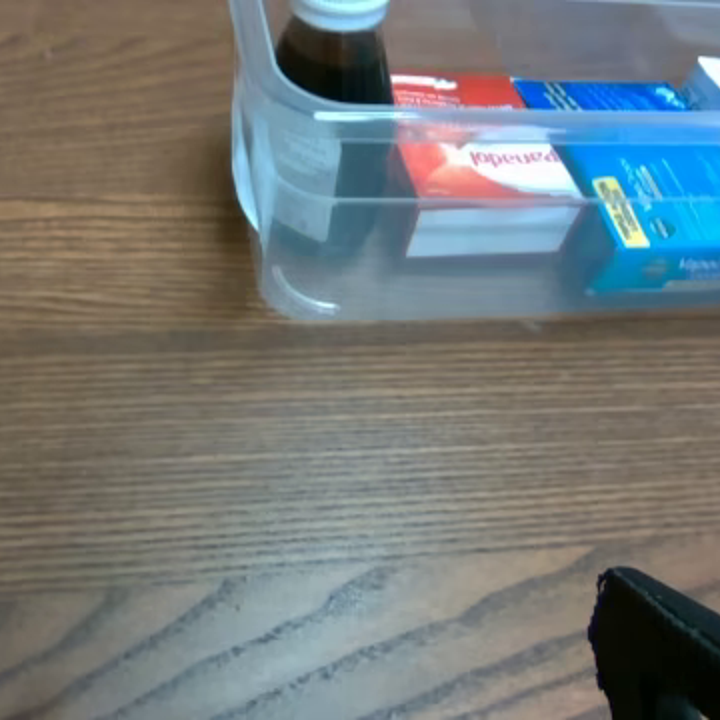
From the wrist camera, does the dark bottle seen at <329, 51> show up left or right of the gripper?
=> It's right for the dark bottle seen at <329, 51>.
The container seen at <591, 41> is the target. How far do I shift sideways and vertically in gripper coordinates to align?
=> Shift 14.0 cm right and 7.4 cm up.
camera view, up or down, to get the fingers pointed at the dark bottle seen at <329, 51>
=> Up, in the image.
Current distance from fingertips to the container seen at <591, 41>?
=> It's 30.0 cm.
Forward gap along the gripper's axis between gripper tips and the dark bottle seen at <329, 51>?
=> Around 14.9 cm forward.
